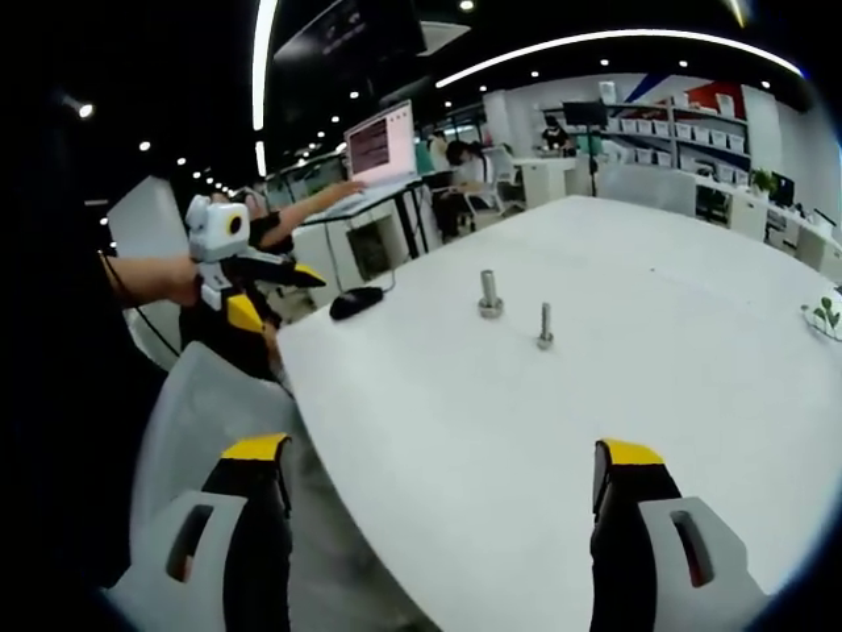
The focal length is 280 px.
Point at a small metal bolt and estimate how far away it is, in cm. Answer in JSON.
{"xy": [490, 303], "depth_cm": 38.6}
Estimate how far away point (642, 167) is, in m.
0.724
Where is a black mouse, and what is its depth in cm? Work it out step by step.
Pixel: (358, 299)
Edges: (330, 313), (380, 288)
Span in the image = sqrt((380 - 330)^2 + (313 - 288)^2) = 56 px
True span: about 10.4 cm
Distance from the camera = focal length * true span / span in the image = 280 * 10.4 / 56 = 52.0 cm
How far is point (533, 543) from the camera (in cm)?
14.6
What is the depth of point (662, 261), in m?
0.419
